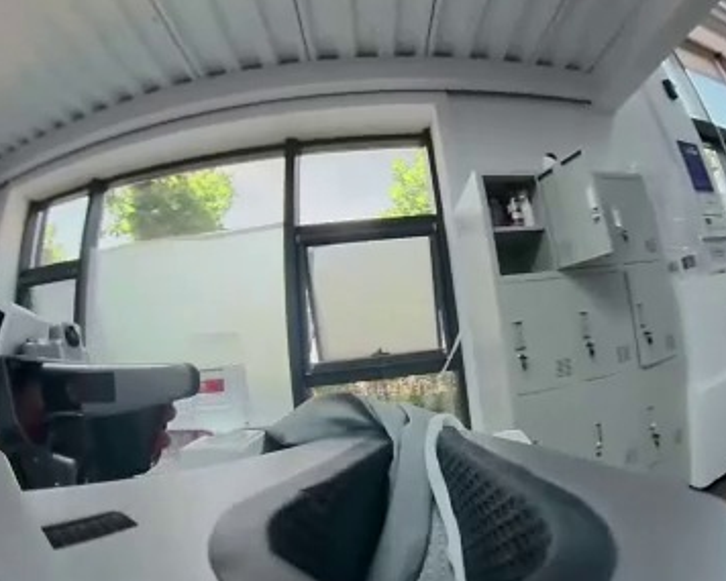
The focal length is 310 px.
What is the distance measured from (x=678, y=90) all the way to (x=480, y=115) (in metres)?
2.608

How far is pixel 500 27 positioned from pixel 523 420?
228.2cm

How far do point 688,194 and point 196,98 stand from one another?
389.2 centimetres

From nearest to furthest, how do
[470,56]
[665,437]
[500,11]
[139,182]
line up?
[665,437], [500,11], [470,56], [139,182]

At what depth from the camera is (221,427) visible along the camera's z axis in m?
1.383

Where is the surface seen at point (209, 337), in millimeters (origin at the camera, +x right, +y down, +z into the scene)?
(-740, 224, 1447)

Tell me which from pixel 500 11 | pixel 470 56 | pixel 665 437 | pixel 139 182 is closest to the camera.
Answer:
pixel 665 437

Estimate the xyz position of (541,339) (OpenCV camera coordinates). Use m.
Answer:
(0.694, 0.200, 1.083)

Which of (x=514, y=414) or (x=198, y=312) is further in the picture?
(x=198, y=312)

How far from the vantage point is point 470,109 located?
1.846m

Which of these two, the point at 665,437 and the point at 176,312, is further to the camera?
the point at 176,312

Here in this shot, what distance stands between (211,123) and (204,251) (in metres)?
0.882

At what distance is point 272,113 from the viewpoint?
1889 mm

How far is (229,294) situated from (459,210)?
1.571m

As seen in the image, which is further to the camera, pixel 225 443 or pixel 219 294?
pixel 219 294

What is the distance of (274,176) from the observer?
85.96 inches

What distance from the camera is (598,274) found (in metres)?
1.106

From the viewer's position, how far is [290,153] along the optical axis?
84.68 inches

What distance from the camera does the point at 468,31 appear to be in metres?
1.557

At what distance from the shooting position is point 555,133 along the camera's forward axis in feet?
5.930

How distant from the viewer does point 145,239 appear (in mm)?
2189

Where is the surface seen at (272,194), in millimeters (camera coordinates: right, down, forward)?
(-659, -675, 2161)

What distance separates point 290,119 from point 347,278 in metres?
1.152
